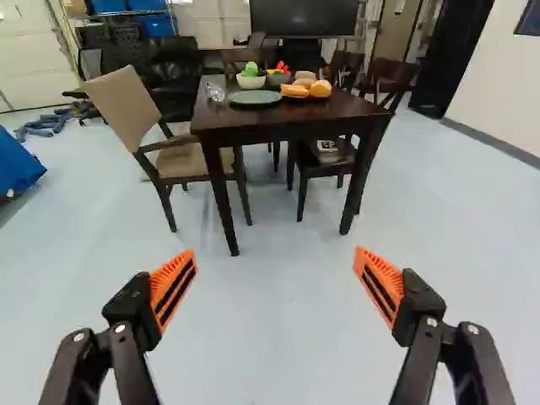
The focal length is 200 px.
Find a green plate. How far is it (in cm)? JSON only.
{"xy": [246, 97], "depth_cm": 90.8}
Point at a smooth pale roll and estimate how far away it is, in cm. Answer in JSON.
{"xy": [321, 89], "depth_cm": 90.1}
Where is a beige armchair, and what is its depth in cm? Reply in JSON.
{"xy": [119, 94], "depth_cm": 84.3}
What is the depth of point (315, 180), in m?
1.712
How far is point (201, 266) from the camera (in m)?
1.060
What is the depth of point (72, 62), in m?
3.034
